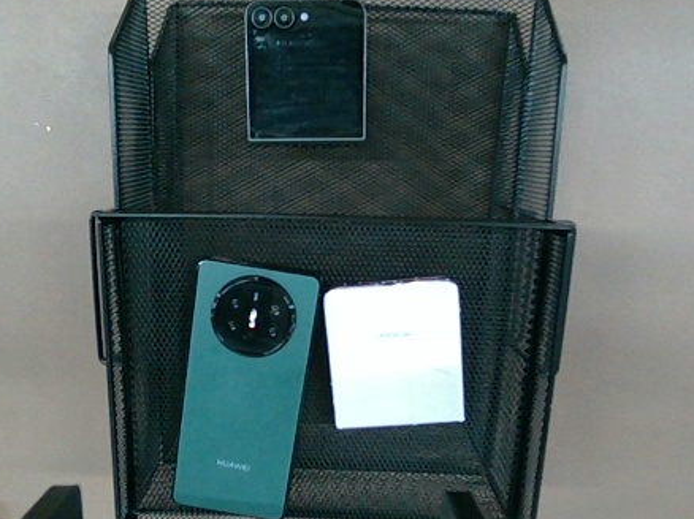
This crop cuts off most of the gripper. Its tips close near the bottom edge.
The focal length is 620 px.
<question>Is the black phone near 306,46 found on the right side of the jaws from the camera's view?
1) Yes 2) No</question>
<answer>1)</answer>
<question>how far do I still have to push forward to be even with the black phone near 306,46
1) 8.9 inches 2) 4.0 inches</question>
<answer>1)</answer>
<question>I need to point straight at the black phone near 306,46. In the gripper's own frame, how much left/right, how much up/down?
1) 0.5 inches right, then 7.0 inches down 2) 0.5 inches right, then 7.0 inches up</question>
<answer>2)</answer>
